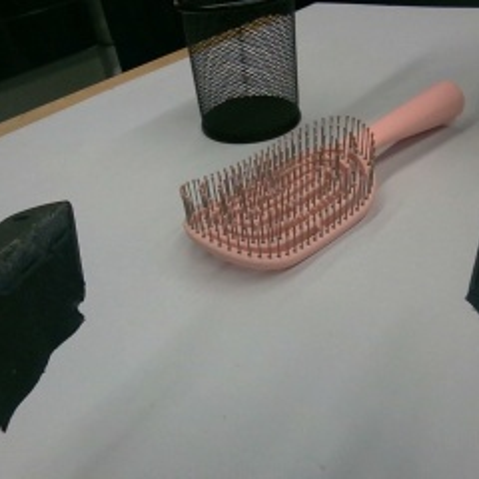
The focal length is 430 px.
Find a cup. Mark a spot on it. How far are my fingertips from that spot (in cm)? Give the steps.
Where the fingertips would meet: at (286, 264), depth: about 11.2 cm
Cup: at (244, 68), depth: about 30.0 cm
Ahead = object depth - fingertip depth = 30.0 - 11.2 = 18.8 cm
Right of the fingertips: about -1.1 cm
Down from the fingertips: about -12.4 cm
Total distance = sqrt(ahead^2 + right^2 + down^2) = sqrt(18.8^2 + (-1.1)^2 + (-12.4)^2) = 22.5 cm
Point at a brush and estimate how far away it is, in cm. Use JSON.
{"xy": [294, 190], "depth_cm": 24.7}
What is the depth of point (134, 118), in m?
0.402
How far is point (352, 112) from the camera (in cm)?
35.4
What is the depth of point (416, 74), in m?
0.401
